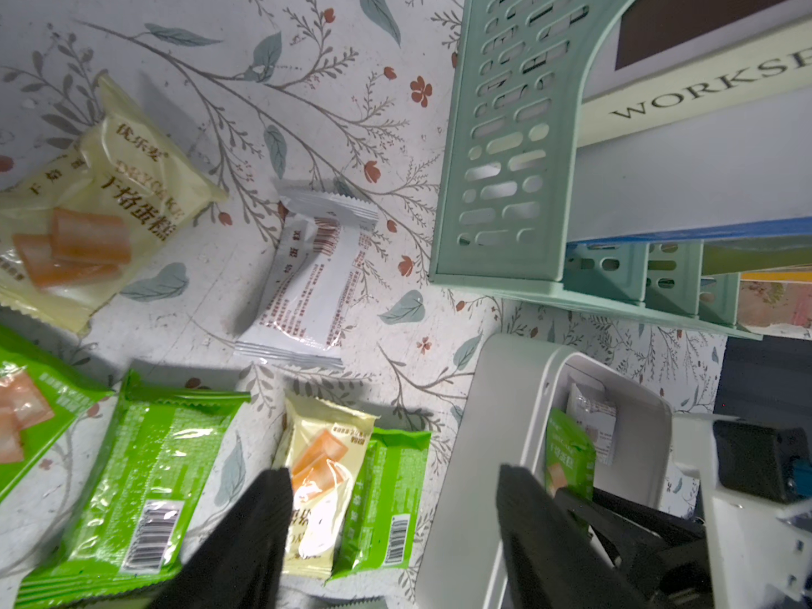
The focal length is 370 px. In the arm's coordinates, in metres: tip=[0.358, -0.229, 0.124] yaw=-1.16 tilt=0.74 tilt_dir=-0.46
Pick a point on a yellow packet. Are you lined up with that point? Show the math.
Yellow packet: pixel (59, 219)
Going straight down, the gripper lands at: (262, 381)
Offset right in the image: about -0.073 m
Offset up in the image: about 0.069 m
Image right, in the arm's axes = (cos(yaw), sin(yaw)) = (cos(-1.16), sin(-1.16)) = (0.399, -0.917)
Image up, in the arm's axes = (-sin(yaw), cos(yaw)) = (0.917, 0.399)
Move = offset right * image right + offset up * image up = -0.073 * (0.399, -0.917) + 0.069 * (0.917, 0.399) = (0.034, 0.094) m
Target = tip + move = (0.358, -0.229) + (0.034, 0.094) = (0.392, -0.135) m
Distance to move = sqrt(0.034^2 + 0.094^2) = 0.100 m
Lined up (within 0.02 m)? 0.100 >= 0.02, so no
